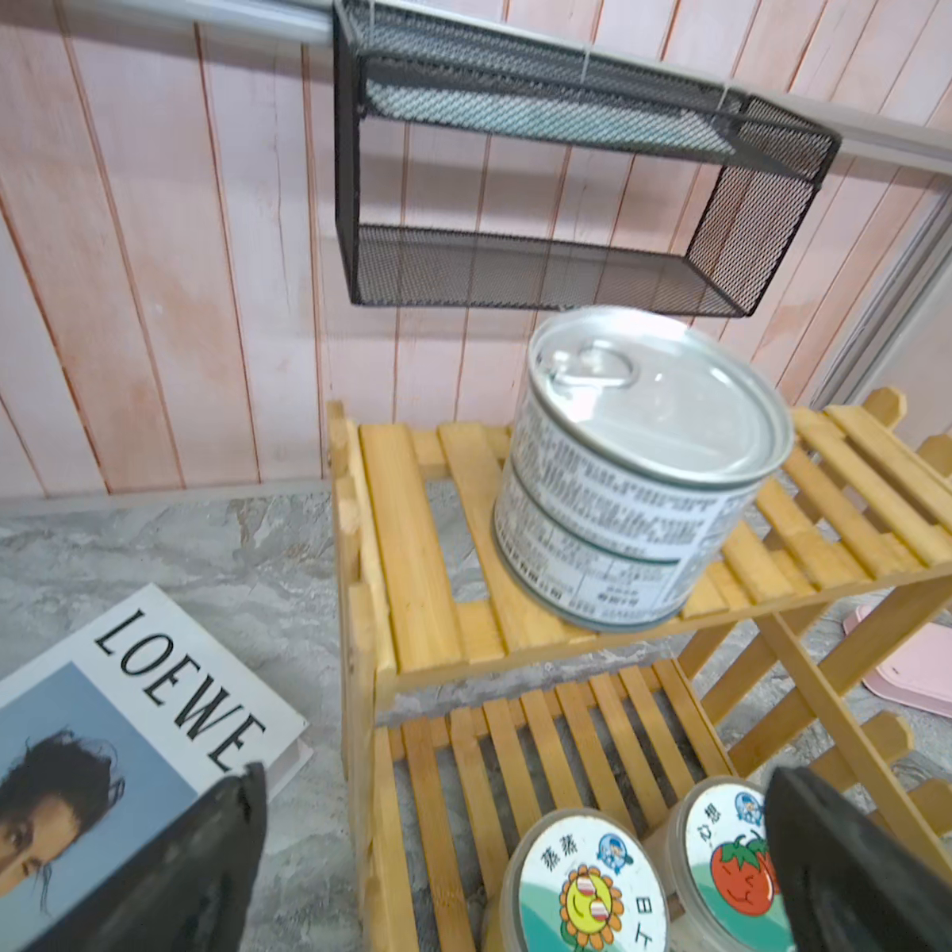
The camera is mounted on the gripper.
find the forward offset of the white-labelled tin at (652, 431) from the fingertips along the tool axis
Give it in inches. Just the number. 2.3
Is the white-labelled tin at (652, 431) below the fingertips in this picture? no
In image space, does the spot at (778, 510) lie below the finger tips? no
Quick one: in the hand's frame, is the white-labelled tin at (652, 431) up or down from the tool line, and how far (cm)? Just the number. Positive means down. -4.0
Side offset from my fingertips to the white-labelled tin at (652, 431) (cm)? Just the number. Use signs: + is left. -3.3
